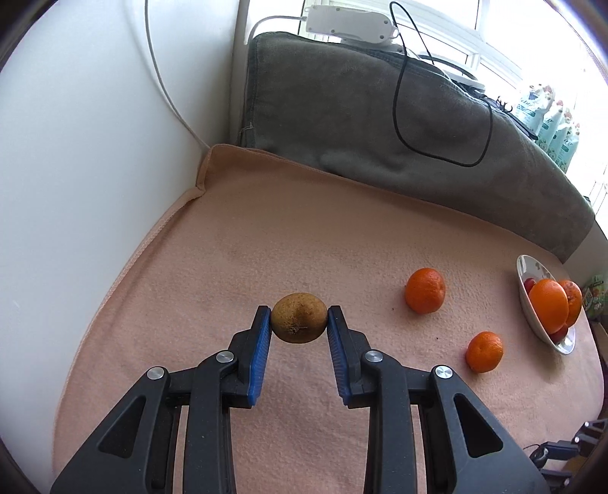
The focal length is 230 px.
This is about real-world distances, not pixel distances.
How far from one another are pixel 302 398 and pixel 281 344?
1.64 inches

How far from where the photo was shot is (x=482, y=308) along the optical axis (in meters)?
0.200

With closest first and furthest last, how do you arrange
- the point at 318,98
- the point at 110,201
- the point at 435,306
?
the point at 110,201 < the point at 435,306 < the point at 318,98

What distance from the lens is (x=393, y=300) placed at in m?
0.196

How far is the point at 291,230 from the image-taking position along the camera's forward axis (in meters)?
0.239

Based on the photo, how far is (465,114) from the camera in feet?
0.683

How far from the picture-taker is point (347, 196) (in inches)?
11.65

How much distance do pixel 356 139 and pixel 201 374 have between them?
0.307 m

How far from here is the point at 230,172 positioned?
0.902ft

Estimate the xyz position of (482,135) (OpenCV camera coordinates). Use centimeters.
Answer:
(25.3, -16.2, 21.9)

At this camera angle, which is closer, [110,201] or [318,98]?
[110,201]

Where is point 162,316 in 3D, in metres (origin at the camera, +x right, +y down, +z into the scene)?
(-0.103, 0.048, 0.150)

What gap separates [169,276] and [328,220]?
17.3 cm

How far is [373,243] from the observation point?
0.244 meters

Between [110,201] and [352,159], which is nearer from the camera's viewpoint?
[110,201]

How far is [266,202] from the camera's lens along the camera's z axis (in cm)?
26.4

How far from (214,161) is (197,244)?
4.70 inches
